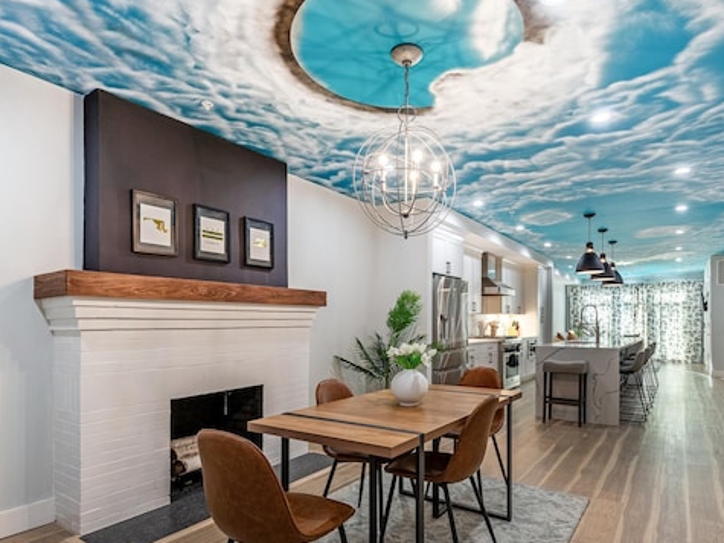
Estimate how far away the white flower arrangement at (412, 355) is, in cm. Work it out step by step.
Edge pixels: (387, 355), (437, 351)
Physical span ≈ 28.1 cm
Span in pixels = √((437 − 387)² + (355 − 351)²) = 50 px
Focal length ≈ 470 px
Depth = focal length × physical span / span in pixels = 470 × 28.1 / 50 = 264.1 cm
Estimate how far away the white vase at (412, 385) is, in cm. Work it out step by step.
Edge pixels: (390, 384), (429, 384)
Physical span ≈ 21.6 cm
Span in pixels = 429 − 390 = 39 px
Depth = focal length × physical span / span in pixels = 470 × 21.6 / 39 = 260.3 cm
